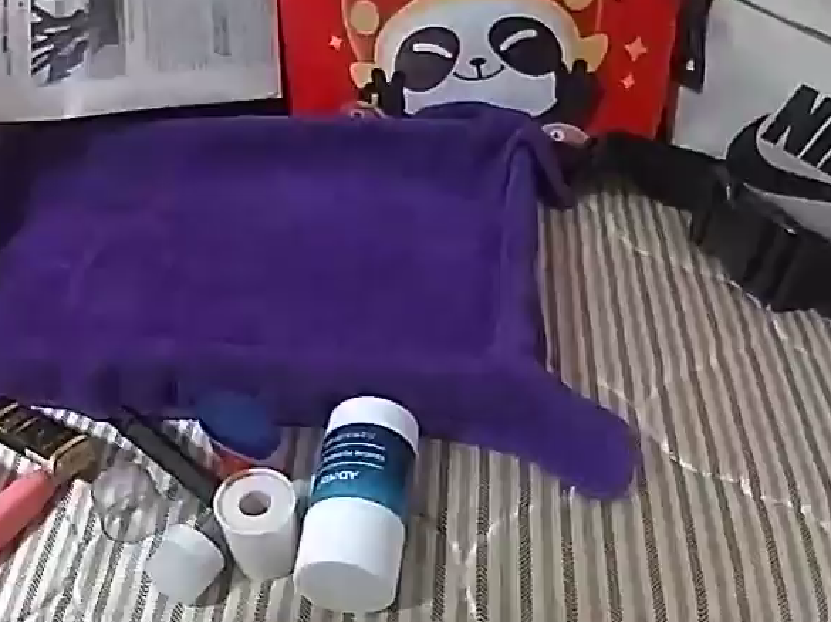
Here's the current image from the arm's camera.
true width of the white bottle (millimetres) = 34
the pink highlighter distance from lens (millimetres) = 320
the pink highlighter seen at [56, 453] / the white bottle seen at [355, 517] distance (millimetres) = 134
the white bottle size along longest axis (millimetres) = 79
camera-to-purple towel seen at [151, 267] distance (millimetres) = 429
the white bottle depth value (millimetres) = 289
